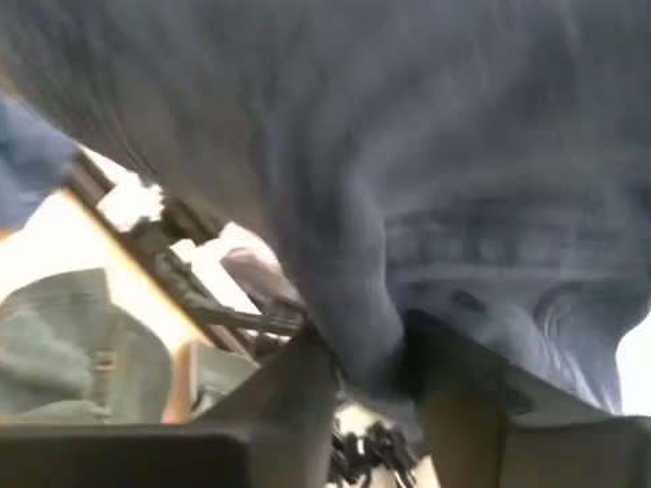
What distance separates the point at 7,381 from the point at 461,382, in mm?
434 millimeters.
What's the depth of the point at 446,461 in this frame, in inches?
3.1 inches.
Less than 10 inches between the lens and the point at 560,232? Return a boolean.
True
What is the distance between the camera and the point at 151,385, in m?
0.522 meters.
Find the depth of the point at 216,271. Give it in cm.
81.2 centimeters.
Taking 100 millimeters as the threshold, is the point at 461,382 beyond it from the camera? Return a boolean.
False
